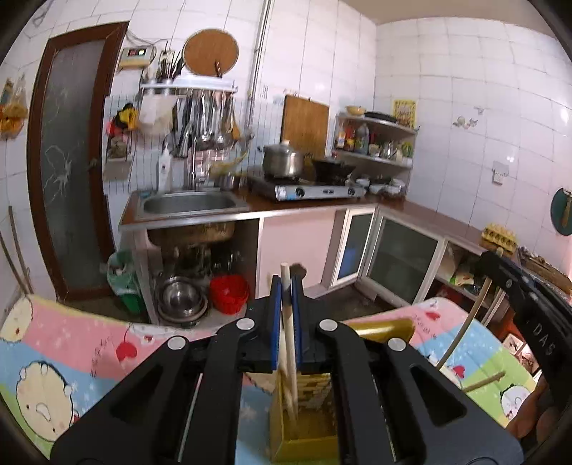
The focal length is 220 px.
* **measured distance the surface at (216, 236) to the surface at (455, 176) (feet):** 5.9
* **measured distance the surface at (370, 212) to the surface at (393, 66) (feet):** 5.3
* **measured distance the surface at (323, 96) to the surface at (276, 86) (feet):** 1.5
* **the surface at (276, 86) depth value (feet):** 4.4
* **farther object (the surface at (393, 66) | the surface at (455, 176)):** surface at (393, 66)
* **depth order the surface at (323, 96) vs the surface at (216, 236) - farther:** surface at (323, 96)
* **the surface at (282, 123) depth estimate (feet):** 4.8
